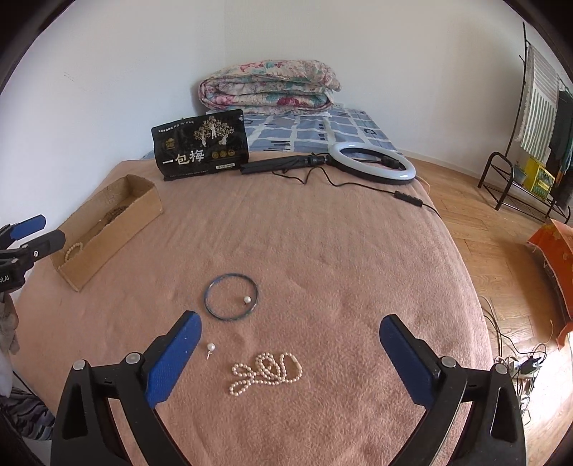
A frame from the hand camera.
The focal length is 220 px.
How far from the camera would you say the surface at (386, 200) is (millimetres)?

430 millimetres

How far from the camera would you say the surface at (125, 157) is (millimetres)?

615 millimetres

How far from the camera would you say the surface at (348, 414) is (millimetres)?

171 millimetres

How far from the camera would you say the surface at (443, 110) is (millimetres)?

1136 millimetres

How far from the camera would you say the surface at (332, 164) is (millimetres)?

532 millimetres

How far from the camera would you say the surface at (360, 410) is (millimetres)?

172 millimetres

